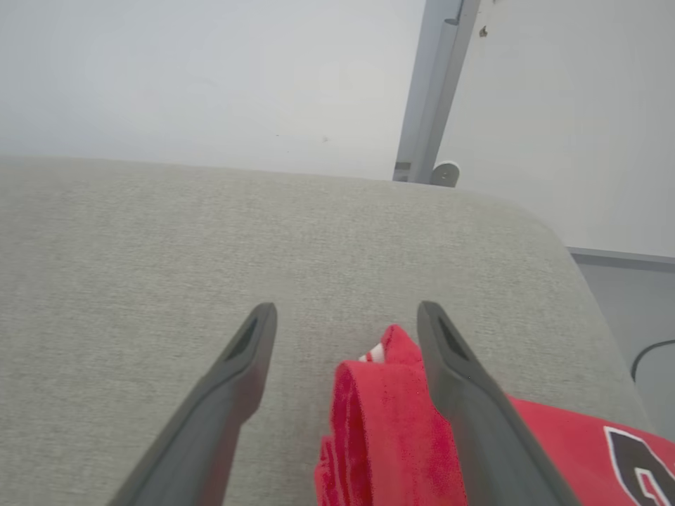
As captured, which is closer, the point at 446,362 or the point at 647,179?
the point at 446,362

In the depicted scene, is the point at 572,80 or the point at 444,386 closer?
the point at 444,386

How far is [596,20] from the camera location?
39.8 centimetres

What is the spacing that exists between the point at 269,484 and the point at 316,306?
0.10 metres

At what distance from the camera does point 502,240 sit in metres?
0.28

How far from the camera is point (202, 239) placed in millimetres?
265

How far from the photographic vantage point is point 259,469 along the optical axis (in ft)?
0.55

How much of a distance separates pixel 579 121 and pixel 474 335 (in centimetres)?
44.9

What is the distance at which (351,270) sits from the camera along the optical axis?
9.74 inches

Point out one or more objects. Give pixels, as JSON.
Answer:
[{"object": "dark-lettered red jersey", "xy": [381, 422]}]

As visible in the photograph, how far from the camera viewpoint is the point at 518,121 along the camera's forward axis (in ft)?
1.61

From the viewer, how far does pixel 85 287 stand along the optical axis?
23.8cm

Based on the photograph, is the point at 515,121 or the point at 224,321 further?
the point at 515,121

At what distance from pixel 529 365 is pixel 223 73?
0.43 metres

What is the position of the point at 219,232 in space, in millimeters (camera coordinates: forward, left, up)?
(269, 92, 16)

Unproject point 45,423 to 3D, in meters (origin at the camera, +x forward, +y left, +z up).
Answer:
(0.181, 0.157, -0.092)

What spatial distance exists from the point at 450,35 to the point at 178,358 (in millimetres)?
456

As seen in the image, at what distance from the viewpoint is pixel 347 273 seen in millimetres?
246
